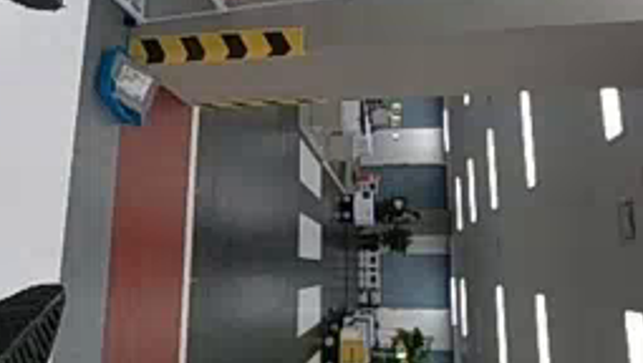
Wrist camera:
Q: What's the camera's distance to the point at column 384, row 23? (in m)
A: ~2.241 m
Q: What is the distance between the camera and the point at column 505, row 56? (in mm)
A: ~2443 mm
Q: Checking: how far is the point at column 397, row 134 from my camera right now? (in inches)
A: ~486.6 in
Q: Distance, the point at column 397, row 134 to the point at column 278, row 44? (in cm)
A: ~1023.8 cm
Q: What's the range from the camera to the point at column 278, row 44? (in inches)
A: ~90.5 in
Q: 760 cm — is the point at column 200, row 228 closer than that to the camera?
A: yep
